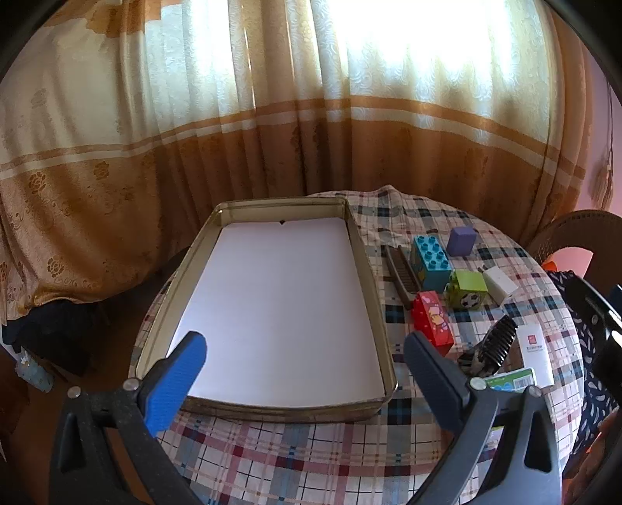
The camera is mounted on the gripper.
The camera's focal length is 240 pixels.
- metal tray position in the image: [371, 280]
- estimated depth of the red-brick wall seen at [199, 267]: Not in this picture
